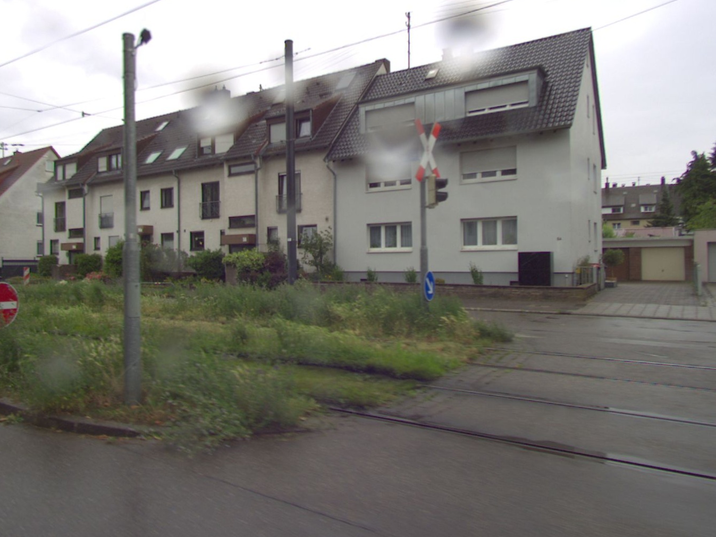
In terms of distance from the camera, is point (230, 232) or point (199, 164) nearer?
point (230, 232)

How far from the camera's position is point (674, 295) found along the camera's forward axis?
19268mm

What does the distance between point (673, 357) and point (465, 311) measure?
3.54m

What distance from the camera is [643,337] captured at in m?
9.98

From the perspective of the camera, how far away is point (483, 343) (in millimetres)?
9366

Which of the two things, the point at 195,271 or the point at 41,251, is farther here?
the point at 41,251

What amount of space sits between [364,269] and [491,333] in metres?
15.3

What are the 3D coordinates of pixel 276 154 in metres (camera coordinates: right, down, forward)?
(-4.26, -5.79, 27.26)

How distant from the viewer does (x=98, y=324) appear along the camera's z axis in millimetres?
11350

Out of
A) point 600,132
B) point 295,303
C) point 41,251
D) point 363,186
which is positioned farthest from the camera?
point 41,251

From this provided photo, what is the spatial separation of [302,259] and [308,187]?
352 centimetres

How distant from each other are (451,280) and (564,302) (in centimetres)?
612

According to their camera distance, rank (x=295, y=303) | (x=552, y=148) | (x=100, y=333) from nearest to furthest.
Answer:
(x=100, y=333), (x=295, y=303), (x=552, y=148)

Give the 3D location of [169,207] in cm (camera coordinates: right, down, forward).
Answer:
(-1338, -424, 3643)

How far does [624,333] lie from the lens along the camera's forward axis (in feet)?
34.9

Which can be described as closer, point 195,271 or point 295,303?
point 295,303

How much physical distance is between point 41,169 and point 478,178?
41991 mm

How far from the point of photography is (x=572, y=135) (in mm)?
21231

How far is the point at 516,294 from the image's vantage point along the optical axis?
18.7m

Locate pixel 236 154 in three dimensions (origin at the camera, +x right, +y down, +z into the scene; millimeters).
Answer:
(-6686, -6084, 28458)

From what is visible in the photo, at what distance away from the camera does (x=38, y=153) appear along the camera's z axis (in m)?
47.7

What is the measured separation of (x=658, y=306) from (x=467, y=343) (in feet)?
29.6

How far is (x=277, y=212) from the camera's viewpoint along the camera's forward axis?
90.5 feet
